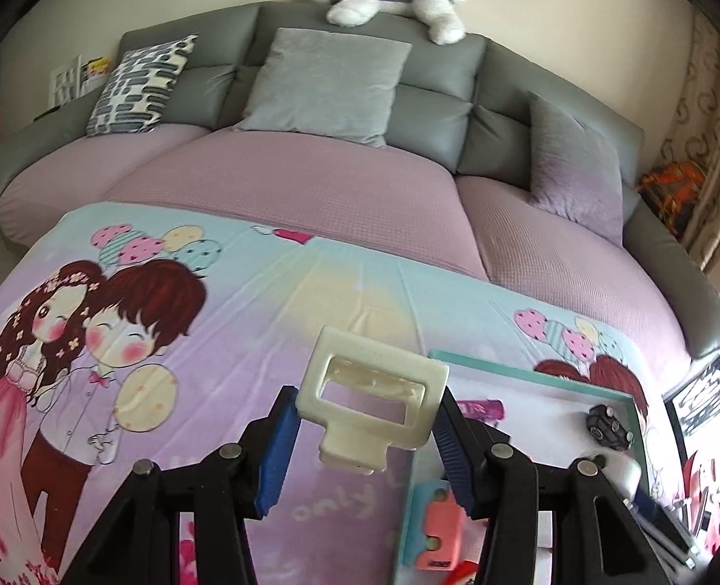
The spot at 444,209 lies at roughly 21.9in from the camera.
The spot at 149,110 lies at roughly 26.5in from the camera.
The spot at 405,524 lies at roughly 5.9in from the camera.
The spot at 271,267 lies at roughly 13.1in from the camera.
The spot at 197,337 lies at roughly 9.8in from the camera.
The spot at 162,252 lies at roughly 12.3in from the camera.
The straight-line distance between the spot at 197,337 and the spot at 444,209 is 18.9in.
